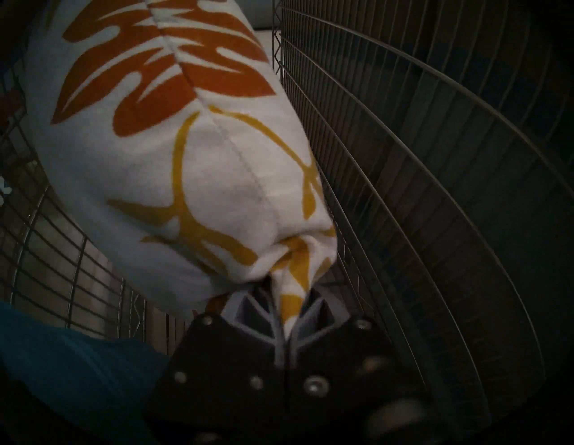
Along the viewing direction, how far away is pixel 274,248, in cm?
8 centimeters.
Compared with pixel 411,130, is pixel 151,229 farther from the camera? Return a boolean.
False
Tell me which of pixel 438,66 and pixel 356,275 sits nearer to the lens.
Pixel 438,66.
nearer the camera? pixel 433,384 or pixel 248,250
Pixel 248,250.
